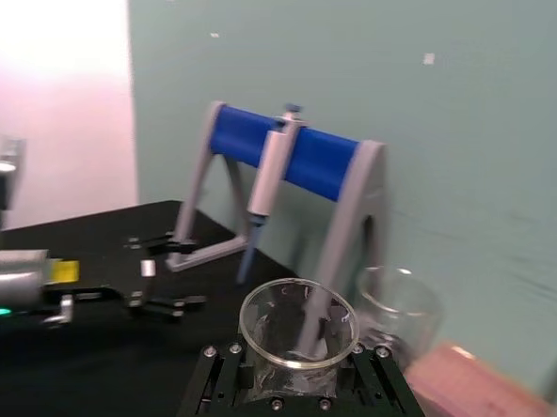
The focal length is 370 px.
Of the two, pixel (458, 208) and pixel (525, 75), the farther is pixel (458, 208).
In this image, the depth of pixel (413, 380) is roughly 386 mm.
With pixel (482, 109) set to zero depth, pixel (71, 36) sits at 493 mm.
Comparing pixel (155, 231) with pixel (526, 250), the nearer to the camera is pixel (526, 250).
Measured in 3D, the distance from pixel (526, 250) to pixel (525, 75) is 169 mm.
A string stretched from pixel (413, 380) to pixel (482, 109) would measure 288 mm.
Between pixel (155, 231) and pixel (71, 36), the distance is 542 mm.
